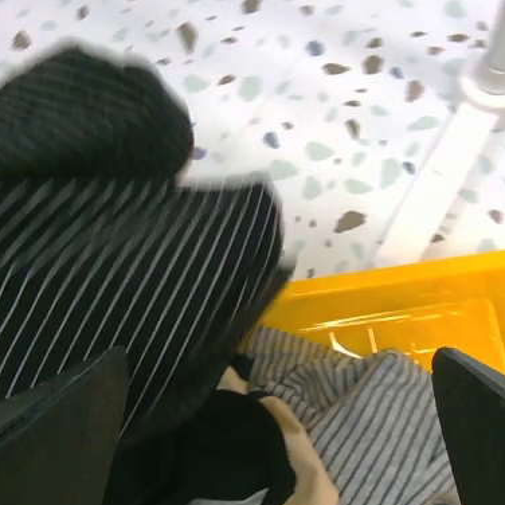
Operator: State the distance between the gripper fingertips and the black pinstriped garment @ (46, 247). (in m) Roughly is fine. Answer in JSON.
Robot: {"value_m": 0.07}
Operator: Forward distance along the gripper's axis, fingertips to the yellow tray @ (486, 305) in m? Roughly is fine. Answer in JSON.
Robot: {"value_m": 0.15}
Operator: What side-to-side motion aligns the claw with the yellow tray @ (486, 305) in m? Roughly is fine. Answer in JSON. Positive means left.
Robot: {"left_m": -0.14}
